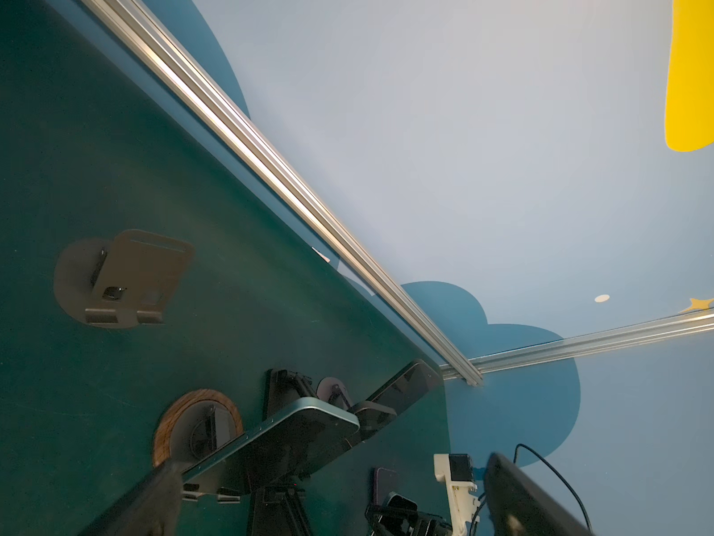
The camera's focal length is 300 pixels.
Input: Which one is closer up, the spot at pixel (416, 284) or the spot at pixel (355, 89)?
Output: The spot at pixel (355, 89)
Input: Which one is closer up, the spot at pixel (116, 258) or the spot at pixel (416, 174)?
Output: The spot at pixel (116, 258)
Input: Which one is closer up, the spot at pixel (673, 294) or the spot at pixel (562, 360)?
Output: The spot at pixel (673, 294)
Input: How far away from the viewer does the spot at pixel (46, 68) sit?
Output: 28.5 cm
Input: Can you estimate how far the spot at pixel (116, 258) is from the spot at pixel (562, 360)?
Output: 92.0 cm
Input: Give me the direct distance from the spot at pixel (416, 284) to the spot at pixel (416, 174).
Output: 24.6 cm
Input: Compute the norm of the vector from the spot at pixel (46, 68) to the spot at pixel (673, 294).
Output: 99.9 cm
